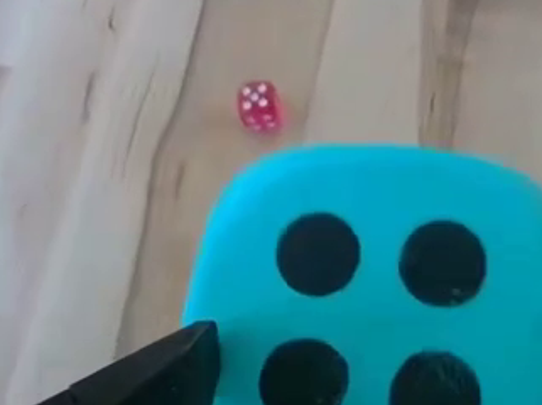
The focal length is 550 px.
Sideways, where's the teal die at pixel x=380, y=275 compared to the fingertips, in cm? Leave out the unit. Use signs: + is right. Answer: -0.3
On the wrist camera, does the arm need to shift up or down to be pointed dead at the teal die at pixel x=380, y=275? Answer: up
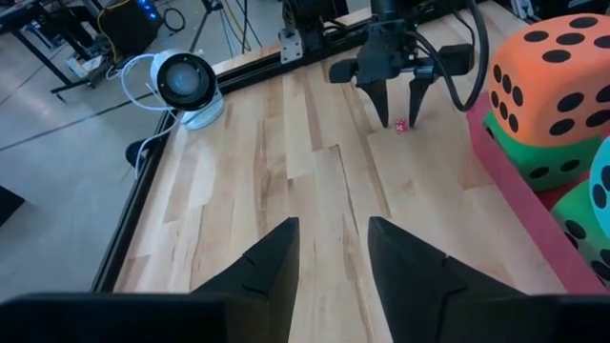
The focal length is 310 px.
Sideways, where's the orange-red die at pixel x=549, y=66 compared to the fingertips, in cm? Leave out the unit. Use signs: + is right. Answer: 15.6
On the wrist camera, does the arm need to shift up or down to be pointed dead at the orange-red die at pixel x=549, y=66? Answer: up
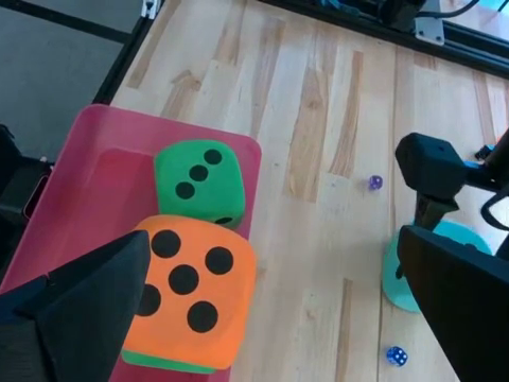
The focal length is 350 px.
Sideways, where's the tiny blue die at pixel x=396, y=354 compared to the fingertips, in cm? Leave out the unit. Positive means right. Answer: 13.8
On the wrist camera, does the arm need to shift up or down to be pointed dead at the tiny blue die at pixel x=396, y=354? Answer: down
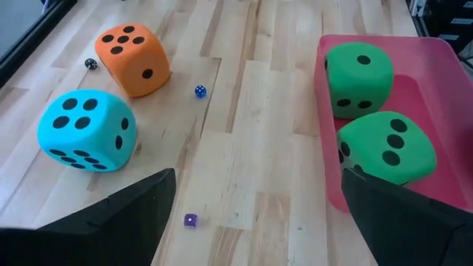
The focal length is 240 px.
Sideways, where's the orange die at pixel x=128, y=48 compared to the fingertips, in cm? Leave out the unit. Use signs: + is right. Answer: -16.2
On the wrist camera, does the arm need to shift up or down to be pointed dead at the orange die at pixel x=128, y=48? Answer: up
